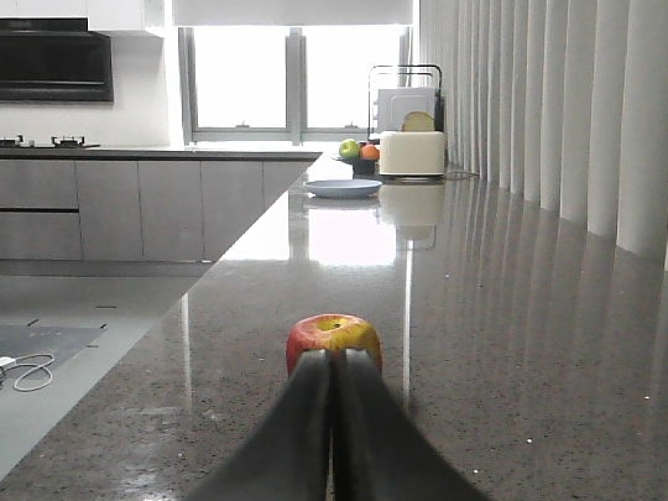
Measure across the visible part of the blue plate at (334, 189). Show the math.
Real size ≈ 19.9 cm
Endpoints: (308, 189), (379, 189)
Apparent size = 379 - 308 = 71 px
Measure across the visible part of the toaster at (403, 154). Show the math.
Real size ≈ 22.8 cm
Endpoints: (380, 154), (444, 154)
Apparent size = 444 - 380 = 64 px
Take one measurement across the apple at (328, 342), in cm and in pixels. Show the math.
Real size ≈ 6.8 cm
Endpoints: (286, 344), (379, 340)
Apparent size = sqrt((379 - 286)^2 + (344 - 340)^2) = 93 px
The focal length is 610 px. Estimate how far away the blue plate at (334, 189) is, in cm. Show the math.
Depth = focal length * real size / apparent size = 610 * 19.9 / 71 = 171.0 cm
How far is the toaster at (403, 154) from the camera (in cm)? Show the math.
Depth = focal length * real size / apparent size = 610 * 22.8 / 64 = 217.3 cm
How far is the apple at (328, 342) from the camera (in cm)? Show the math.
Depth = focal length * real size / apparent size = 610 * 6.8 / 93 = 44.6 cm
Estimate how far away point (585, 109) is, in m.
1.25
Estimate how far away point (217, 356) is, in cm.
56.3
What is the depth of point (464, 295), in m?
0.76
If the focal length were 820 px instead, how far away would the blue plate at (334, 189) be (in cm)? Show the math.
Depth = focal length * real size / apparent size = 820 * 19.9 / 71 = 229.8 cm
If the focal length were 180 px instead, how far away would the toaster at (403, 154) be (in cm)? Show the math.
Depth = focal length * real size / apparent size = 180 * 22.8 / 64 = 64.1 cm
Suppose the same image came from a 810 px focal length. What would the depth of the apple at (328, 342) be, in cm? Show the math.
Depth = focal length * real size / apparent size = 810 * 6.8 / 93 = 59.2 cm
